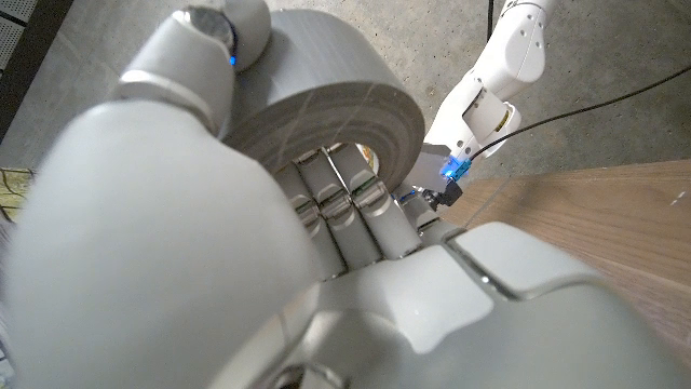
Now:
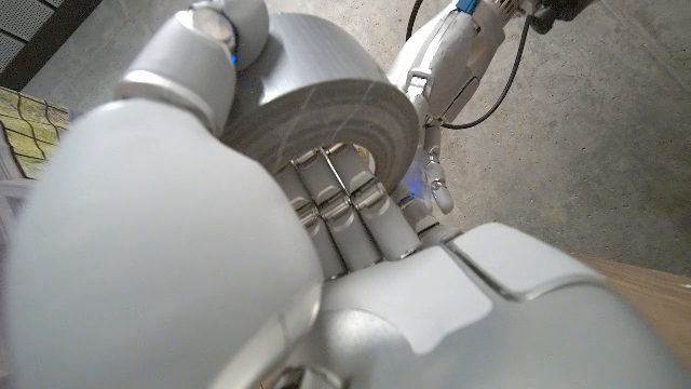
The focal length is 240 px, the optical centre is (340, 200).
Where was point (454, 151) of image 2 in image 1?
hidden
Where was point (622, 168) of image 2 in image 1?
[608, 80]
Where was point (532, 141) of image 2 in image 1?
hidden
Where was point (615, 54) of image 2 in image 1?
out of view
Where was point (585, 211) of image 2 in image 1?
[582, 130]
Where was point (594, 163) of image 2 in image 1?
[582, 83]
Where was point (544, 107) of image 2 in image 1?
hidden
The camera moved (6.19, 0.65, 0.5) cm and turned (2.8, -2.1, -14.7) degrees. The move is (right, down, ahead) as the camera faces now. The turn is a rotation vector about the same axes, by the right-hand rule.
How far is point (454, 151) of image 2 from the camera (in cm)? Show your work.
In image 1: hidden, so can't triangulate
Depth by eye ≈ 69.7 cm
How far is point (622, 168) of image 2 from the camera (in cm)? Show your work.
In image 1: (608, 80)
Lens distortion: small, but non-square pixels can throw off triangulation
Depth by eye ≈ 60.5 cm
